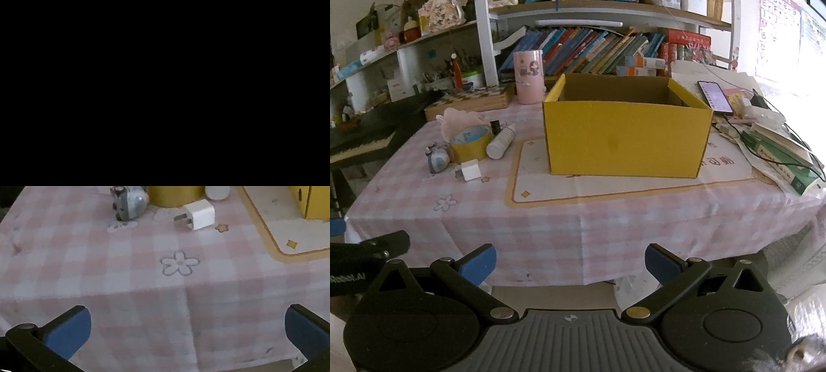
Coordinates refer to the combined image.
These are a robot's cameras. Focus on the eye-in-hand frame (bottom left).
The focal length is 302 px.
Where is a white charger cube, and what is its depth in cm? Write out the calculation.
Pixel: (199, 216)
Endpoints: (187, 218), (214, 209)
Size in the image = sqrt((214 - 187)^2 + (218 - 209)^2) = 28 px
Physical size ≈ 3.3 cm
Distance = focal length * physical size / size in the image = 302 * 3.3 / 28 = 35.6 cm
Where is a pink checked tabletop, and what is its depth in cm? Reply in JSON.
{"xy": [172, 279], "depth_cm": 29.4}
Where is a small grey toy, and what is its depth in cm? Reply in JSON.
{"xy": [127, 201], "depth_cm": 35.6}
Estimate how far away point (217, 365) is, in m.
0.391
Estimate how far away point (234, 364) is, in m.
0.395
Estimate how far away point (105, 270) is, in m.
0.308
